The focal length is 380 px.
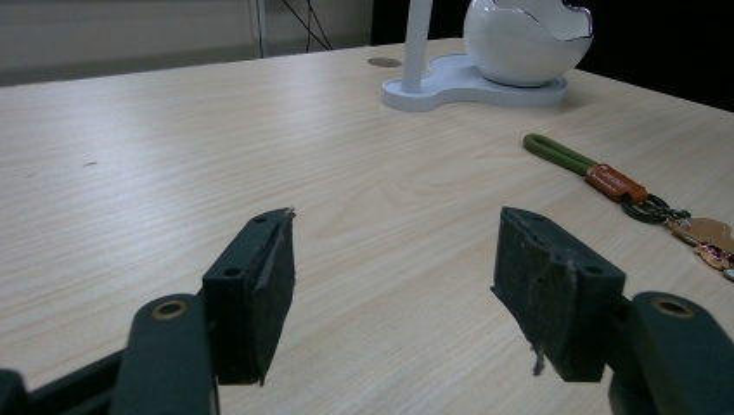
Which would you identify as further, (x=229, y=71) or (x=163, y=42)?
(x=163, y=42)

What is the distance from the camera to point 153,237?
20.0 cm

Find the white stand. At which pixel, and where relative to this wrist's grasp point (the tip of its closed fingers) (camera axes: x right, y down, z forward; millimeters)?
[471, 82], offset (107, -147, 304)

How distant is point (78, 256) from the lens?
184mm

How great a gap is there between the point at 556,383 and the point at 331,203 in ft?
0.495

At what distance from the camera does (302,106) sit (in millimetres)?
366

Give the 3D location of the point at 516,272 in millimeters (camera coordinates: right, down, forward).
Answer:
(36, 16, 91)

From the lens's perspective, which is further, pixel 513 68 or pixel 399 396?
pixel 513 68

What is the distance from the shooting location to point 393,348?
0.156 metres

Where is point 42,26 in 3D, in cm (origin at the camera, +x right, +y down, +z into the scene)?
(-104.3, -58.3, 120.1)

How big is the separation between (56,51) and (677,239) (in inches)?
66.59

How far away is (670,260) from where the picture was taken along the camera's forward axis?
216 mm

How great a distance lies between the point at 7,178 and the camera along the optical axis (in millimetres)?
233

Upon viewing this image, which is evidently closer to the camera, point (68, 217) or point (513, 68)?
point (68, 217)

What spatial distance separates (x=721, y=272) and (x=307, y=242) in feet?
0.764

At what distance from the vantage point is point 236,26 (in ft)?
4.999

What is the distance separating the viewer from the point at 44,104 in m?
0.330

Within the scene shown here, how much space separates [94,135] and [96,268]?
161mm
